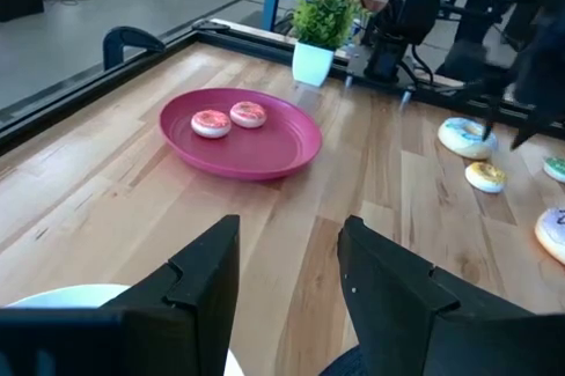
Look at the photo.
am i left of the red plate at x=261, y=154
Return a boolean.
False
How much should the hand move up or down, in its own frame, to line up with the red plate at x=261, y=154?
For the arm to point straight at the red plate at x=261, y=154, its up/down shift in the gripper frame is 8 cm down.
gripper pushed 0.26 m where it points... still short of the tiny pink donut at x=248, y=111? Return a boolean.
True
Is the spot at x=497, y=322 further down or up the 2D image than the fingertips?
In the 2D image, the spot at x=497, y=322 appears further down.
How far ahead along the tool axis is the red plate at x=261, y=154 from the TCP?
34 cm ahead.
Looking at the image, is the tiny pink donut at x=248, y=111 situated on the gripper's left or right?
Going by the photo, left.
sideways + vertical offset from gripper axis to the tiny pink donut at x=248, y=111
The gripper should go 3 cm left and 4 cm down.
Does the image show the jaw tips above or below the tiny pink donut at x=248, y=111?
The jaw tips appear below the tiny pink donut at x=248, y=111 in the image.
